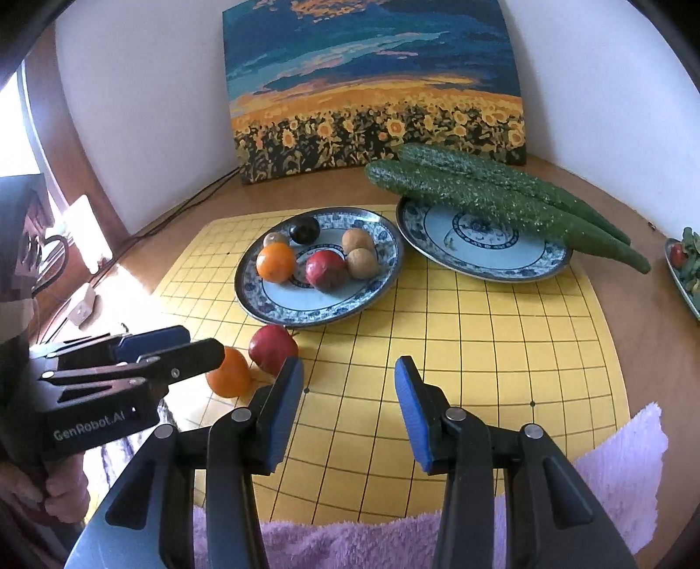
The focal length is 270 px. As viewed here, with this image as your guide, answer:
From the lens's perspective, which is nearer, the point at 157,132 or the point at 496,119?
the point at 496,119

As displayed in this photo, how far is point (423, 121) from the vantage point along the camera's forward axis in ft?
1.114

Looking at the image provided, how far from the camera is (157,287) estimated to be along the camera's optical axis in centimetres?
27.2

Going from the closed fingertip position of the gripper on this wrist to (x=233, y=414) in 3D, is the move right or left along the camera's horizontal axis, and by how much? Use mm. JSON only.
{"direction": "left", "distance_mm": 39}

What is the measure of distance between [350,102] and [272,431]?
431 millimetres

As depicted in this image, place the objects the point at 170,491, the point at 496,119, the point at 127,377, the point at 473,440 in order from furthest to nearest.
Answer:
1. the point at 496,119
2. the point at 127,377
3. the point at 473,440
4. the point at 170,491

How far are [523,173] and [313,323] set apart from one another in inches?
9.25

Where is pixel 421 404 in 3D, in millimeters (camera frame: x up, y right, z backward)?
(-37, 24, -82)

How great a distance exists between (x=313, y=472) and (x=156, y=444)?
9.7cm

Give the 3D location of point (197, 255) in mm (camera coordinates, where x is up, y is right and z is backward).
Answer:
(48, -190, -295)

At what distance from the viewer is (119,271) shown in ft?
1.115

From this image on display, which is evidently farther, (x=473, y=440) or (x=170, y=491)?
(x=473, y=440)

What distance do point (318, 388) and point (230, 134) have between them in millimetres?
519

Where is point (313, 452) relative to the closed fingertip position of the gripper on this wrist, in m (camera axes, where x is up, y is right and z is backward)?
(-0.054, -0.022, -0.005)

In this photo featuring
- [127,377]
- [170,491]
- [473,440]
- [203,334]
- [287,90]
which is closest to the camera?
[170,491]

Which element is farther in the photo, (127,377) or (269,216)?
(269,216)

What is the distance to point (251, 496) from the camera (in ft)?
0.158

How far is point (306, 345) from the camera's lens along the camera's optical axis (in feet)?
0.606

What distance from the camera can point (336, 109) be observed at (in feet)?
1.142

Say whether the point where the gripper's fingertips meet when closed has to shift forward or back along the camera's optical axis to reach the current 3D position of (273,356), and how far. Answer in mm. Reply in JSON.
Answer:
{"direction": "forward", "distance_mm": 27}

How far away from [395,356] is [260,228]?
226 millimetres

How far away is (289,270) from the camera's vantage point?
0.700 ft

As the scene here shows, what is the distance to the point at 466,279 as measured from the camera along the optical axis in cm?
20.1

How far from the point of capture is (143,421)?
0.071 metres

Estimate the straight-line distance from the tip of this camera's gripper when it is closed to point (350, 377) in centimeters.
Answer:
3.8

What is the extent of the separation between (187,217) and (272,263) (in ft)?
1.060

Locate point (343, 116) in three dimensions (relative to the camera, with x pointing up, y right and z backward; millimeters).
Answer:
(275, -12, -353)
